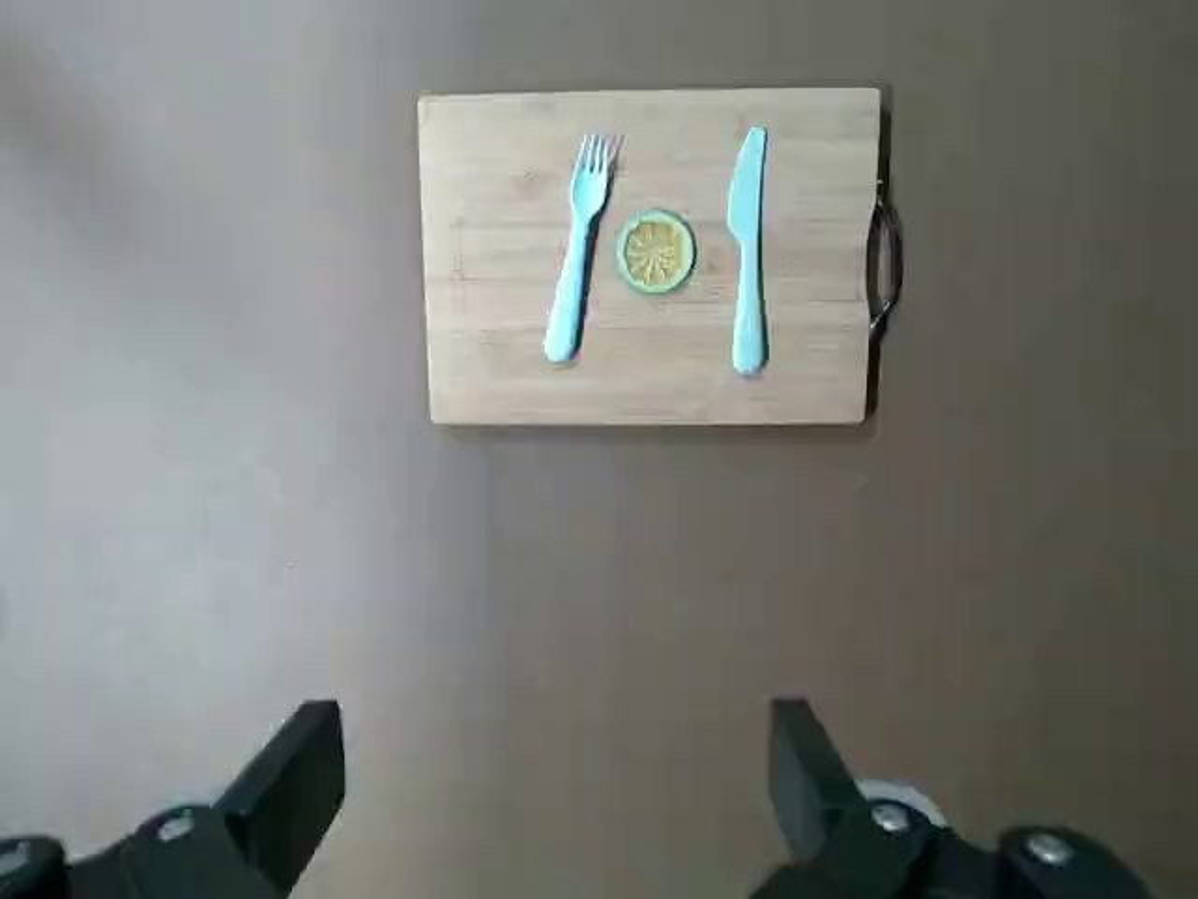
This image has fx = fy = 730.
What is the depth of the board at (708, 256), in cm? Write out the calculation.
Actual span ~ 35.6 cm
Edge pixels: (423, 256), (901, 256)
Apparent span = 901 - 423 = 478 px
Distance from the camera = focal length * actual span / apparent span = 730 * 35.6 / 478 = 54.4 cm
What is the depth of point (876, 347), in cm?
54.7
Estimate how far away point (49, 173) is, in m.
0.558
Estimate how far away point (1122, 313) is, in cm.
53.4
